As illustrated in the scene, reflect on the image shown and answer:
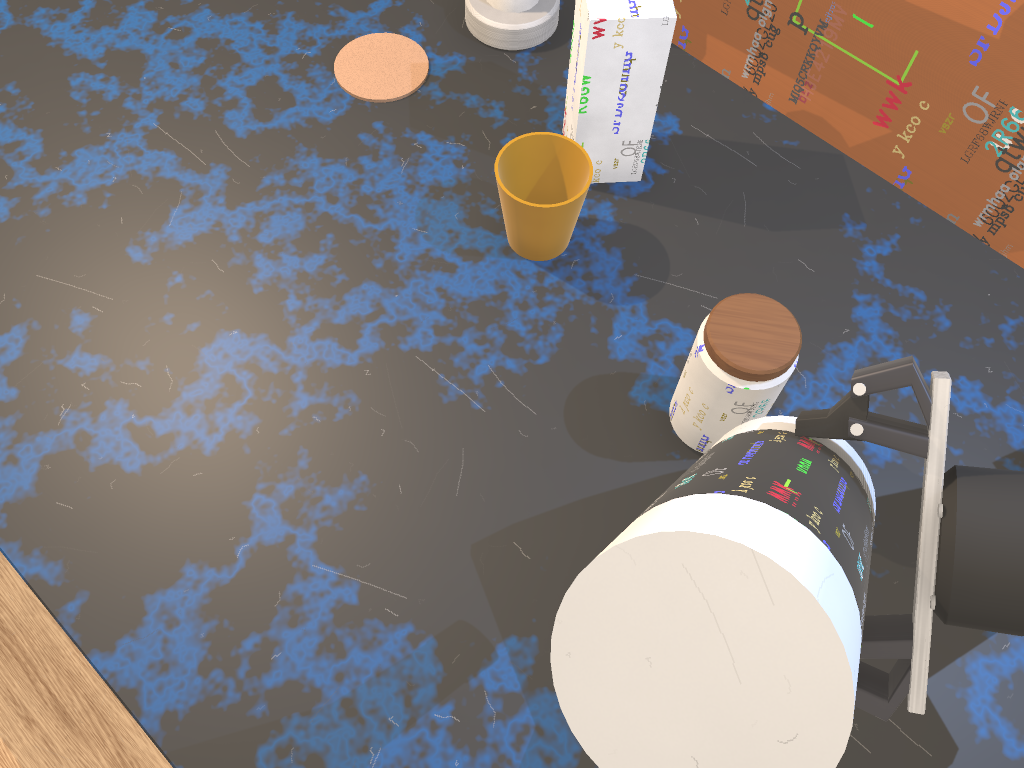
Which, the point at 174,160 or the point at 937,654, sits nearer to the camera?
the point at 937,654

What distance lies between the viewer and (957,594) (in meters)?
0.312

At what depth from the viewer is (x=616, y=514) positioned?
742 millimetres

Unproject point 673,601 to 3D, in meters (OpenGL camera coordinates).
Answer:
(0.040, -0.054, -0.224)

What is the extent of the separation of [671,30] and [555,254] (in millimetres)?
223

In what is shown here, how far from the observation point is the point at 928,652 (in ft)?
1.092

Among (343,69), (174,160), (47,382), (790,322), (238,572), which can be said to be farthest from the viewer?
(343,69)

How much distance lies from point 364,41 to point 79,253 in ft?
1.255

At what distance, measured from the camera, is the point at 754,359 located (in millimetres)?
648

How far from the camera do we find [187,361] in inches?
31.54

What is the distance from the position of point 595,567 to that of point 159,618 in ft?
1.847

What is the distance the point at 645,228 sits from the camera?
885 millimetres

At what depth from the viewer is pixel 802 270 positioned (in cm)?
86.5

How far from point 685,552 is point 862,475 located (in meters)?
0.168

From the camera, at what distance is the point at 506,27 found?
970 millimetres

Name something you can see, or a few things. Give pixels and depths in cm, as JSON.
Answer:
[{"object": "bottle", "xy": [726, 612], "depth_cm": 21.9}, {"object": "jar", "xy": [734, 368], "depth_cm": 64.7}]

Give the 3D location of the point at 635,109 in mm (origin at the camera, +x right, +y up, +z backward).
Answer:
(113, 252, -824)

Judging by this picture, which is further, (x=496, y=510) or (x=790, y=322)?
(x=496, y=510)
